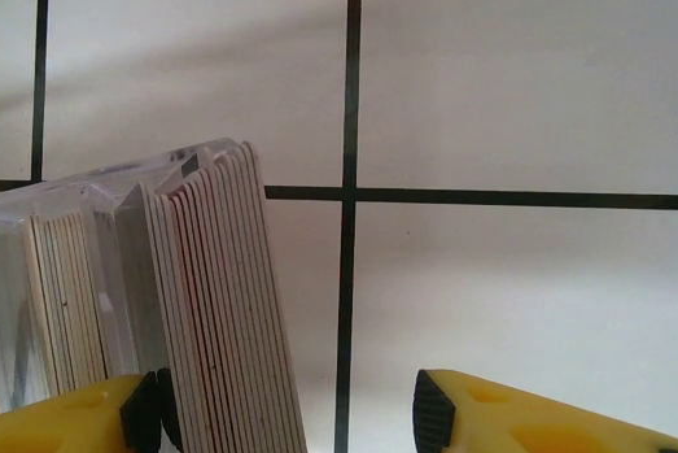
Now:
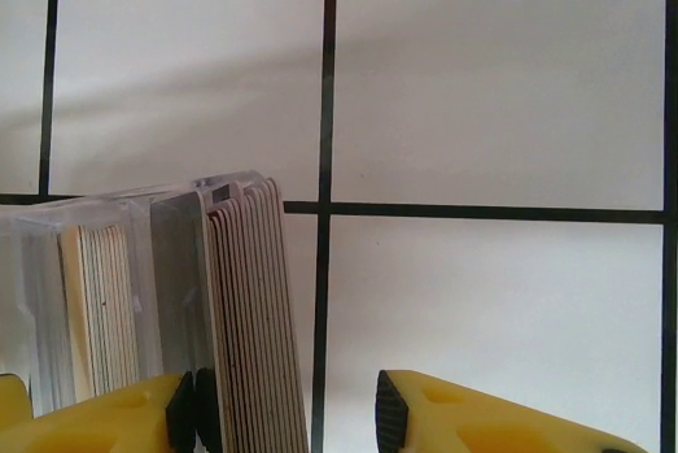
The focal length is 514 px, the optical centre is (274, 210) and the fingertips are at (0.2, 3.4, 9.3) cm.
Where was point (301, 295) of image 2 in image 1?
[323, 290]
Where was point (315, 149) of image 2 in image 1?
[338, 129]
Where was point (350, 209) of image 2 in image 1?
[378, 195]
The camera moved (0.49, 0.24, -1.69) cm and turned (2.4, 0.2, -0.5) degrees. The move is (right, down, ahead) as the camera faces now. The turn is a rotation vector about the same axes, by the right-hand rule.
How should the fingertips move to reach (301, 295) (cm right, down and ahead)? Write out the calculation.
Match in image 1: (323, 290)
Lens distortion: small
With the camera's turn undone = (323, 290) rotated by (-2.4, -0.2, 0.5) degrees = (321, 313)
Shift in x = 321 - 301 = 20 px
Pixels from centre = 321 - 274 = 47 px
Depth = (focal length * move right - pixels from centre * move ahead) / shift = (514 * 0.49 - 47 * (-1.69)) / 20 = (251.86 - (-79.43)) / 20 = 331.29 / 20 = 16.6 cm
Right of the camera = (x - centre x) * depth / focal length = (301 - 274) * 16.6 / 514 = 0.9 cm
Down from the camera = (y - centre y) * depth / focal length = (295 - 210) * 16.6 / 514 = 2.7 cm
From the fingertips = (right, down, depth) - fingertips = (0.9, 2.7, 16.6) - (0.2, 3.4, 9.3) = (0.7, -0.7, 7.3) cm
Is that point where the fingertips would close? no
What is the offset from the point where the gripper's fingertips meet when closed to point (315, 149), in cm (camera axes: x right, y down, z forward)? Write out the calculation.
Match in image 1: (338, 129)
Lens distortion: small
With the camera's turn undone = (338, 129) rotated by (-2.4, -0.2, 0.5) degrees = (336, 152)
Shift in x = 336 - 315 = 21 px
Pixels from centre = 336 - 274 = 62 px
Depth = (focal length * move right - pixels from centre * move ahead) / shift = (514 * 0.49 - 62 * (-1.69)) / 21 = (251.86 - (-104.78)) / 21 = 356.64 / 21 = 17.0 cm
Right of the camera = (x - centre x) * depth / focal length = (315 - 274) * 17.0 / 514 = 1.4 cm
Down from the camera = (y - centre y) * depth / focal length = (149 - 210) * 17.0 / 514 = -2.0 cm
From the fingertips = (right, down, depth) - fingertips = (1.4, -2.0, 17.0) - (0.2, 3.4, 9.3) = (1.2, -5.4, 7.7) cm
Is that point where the fingertips would close? no
